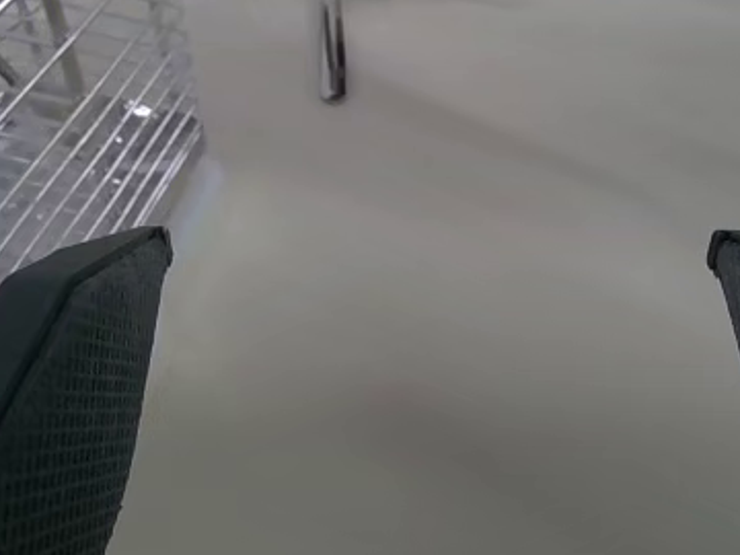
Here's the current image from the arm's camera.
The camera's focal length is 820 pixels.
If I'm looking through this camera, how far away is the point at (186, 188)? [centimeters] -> about 29.7 cm
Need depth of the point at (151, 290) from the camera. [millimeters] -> about 96 mm
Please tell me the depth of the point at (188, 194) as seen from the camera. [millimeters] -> about 298 mm
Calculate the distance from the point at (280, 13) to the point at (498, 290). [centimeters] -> about 17.5 cm
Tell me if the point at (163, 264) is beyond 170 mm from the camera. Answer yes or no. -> no
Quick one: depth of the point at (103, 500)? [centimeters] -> about 8.0 cm
